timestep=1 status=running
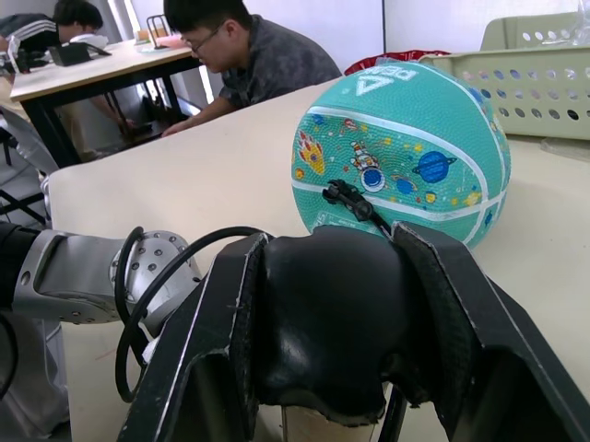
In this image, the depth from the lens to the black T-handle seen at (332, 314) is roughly 6.8 cm.
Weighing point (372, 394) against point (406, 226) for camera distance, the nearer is point (372, 394).
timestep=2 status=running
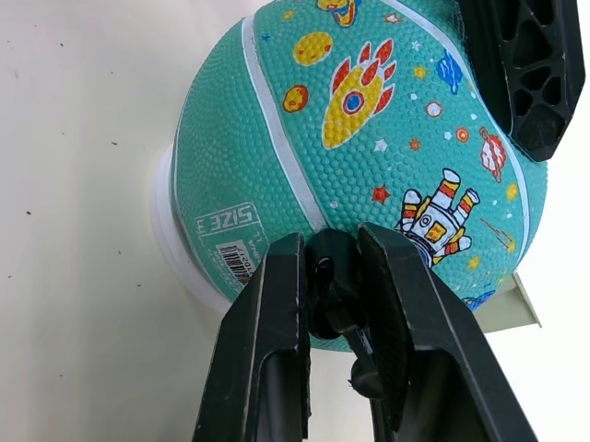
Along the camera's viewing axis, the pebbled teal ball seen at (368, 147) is 9.4 cm out.
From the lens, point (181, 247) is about 17.9 cm away.
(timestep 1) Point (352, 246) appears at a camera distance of 8.0 cm.
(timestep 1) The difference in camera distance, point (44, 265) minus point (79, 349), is -6.6 cm.
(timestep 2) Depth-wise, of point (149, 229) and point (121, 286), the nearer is point (121, 286).
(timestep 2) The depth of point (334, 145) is 9.5 cm.
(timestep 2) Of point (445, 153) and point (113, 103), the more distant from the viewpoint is point (113, 103).
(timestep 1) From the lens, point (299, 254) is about 7.9 cm away.
